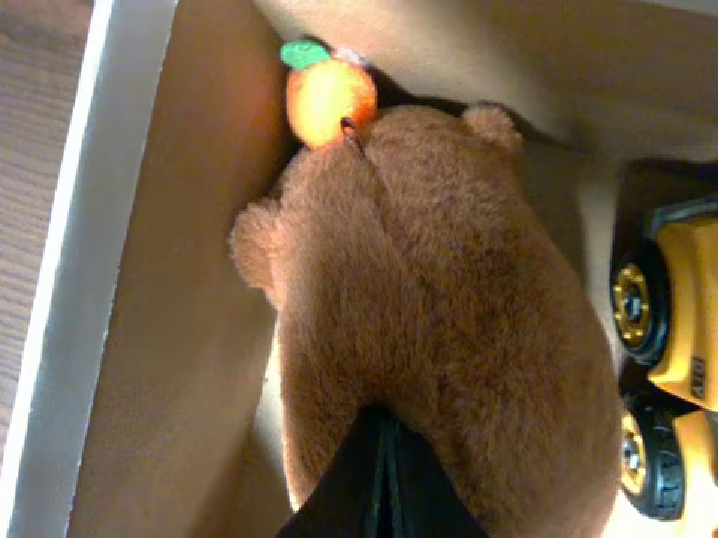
- Distance of the brown plush at 430,299 from the lens? Use a full sentence.
- The picture puts the brown plush at 430,299 at a depth of 9.1 cm.
- Distance of the spot at 537,245 from the lens? Use a full sentence.
- The picture puts the spot at 537,245 at a depth of 9.7 cm.
- Distance of the spot at 391,374 from the lens? Use a full sentence.
- The picture puts the spot at 391,374 at a depth of 8.7 cm.
- Distance of the spot at 150,513 from the lens? Use a full sentence.
- The picture puts the spot at 150,513 at a depth of 10.0 cm.
- Distance of the spot at 187,99 from the lens? Use a full sentence.
- The picture puts the spot at 187,99 at a depth of 7.3 cm.
- Distance of the spot at 166,245 from the lens? Use a full sentence.
- The picture puts the spot at 166,245 at a depth of 7.9 cm.
- Check whether the distance from the camera to the spot at 117,139 is below 8.4 cm.
- Yes
